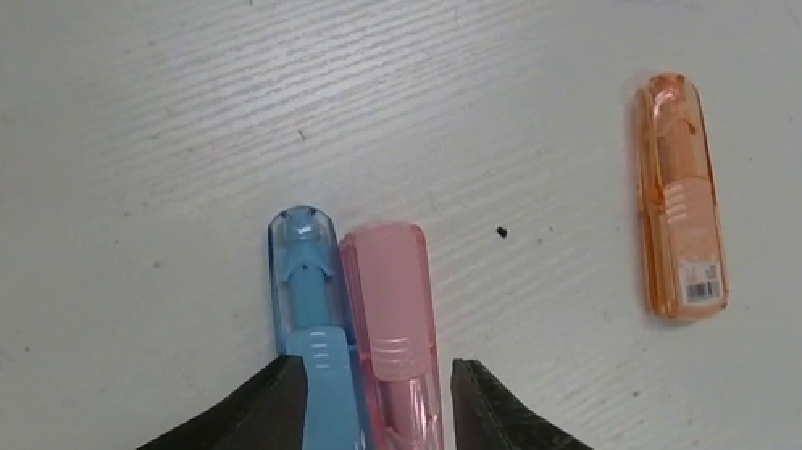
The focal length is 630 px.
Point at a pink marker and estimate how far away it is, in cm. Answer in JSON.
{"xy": [384, 254], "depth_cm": 19.4}
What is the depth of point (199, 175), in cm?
19.1
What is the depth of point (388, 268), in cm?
19.5
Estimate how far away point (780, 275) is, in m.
0.236
